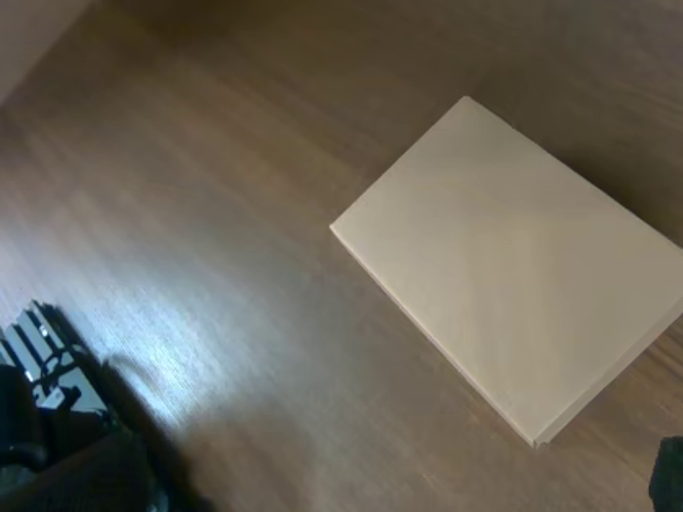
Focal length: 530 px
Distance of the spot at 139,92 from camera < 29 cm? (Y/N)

N

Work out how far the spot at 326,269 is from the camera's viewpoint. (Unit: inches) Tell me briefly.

The camera sees the spot at 326,269 at a depth of 19.2 in.

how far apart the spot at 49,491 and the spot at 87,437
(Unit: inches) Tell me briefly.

The distance separating the spot at 49,491 and the spot at 87,437 is roughly 16.7 in.

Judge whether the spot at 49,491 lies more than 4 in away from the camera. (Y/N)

N

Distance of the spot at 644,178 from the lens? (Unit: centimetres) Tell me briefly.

The distance from the camera to the spot at 644,178 is 39.6 cm.

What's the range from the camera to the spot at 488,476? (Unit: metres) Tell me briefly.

The camera is separated from the spot at 488,476 by 0.368 m.

